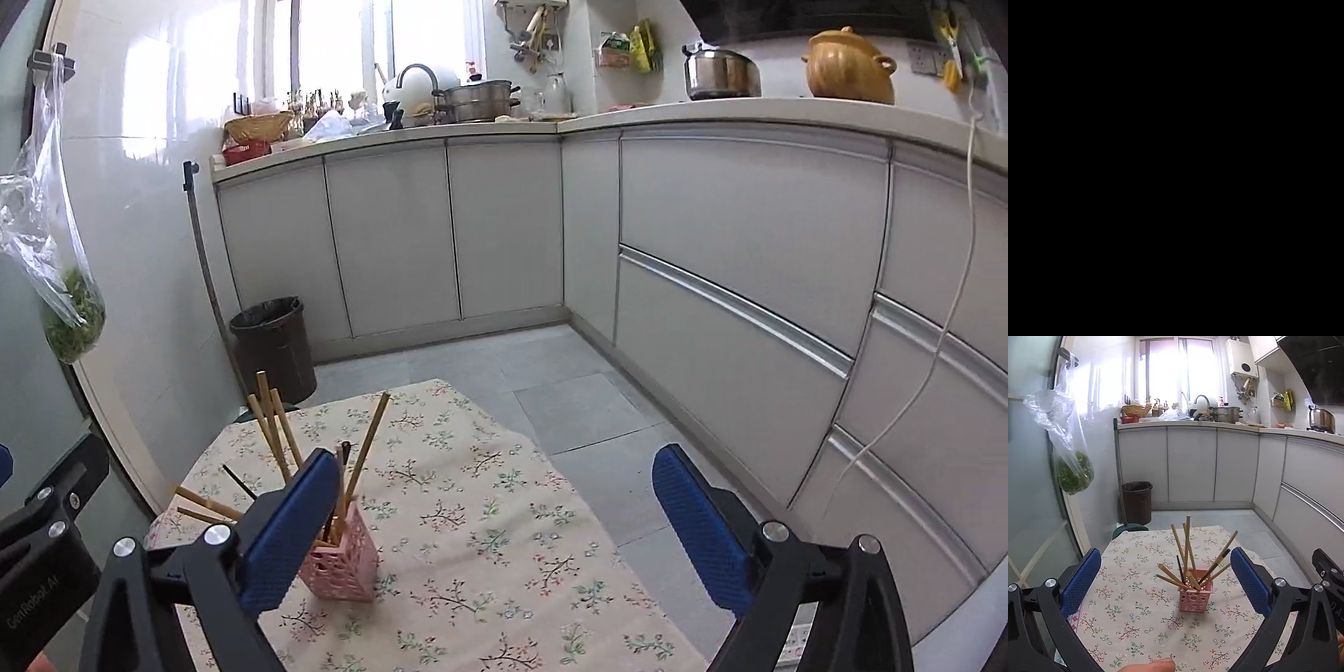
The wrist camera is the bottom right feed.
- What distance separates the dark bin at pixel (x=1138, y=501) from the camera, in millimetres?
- 1133 mm
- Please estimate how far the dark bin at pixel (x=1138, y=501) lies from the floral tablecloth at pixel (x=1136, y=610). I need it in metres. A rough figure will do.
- 0.86 m
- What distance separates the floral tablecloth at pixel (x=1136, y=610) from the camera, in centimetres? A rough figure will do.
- 34 cm
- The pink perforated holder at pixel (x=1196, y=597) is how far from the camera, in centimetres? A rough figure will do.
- 32 cm
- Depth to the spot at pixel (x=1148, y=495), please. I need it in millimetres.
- 1171 mm
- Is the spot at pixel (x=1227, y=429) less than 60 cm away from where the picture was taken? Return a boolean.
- False
